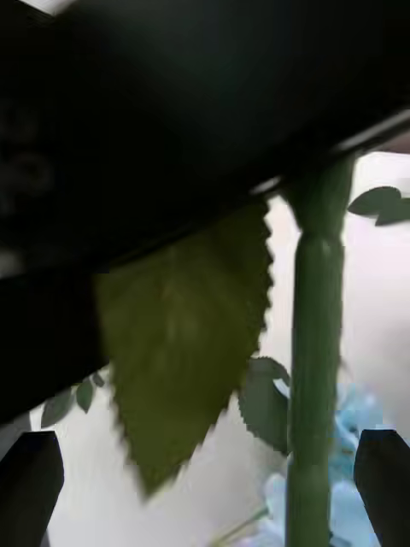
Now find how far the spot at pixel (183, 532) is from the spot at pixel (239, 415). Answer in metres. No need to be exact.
0.13 metres
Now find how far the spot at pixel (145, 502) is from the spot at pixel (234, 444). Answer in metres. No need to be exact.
0.12 metres
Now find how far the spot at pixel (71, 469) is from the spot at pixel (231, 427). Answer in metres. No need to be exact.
0.24 metres
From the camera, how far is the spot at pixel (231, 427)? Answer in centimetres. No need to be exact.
38 centimetres
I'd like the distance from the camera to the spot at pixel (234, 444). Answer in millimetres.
364 millimetres
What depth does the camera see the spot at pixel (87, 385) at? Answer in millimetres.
540 millimetres
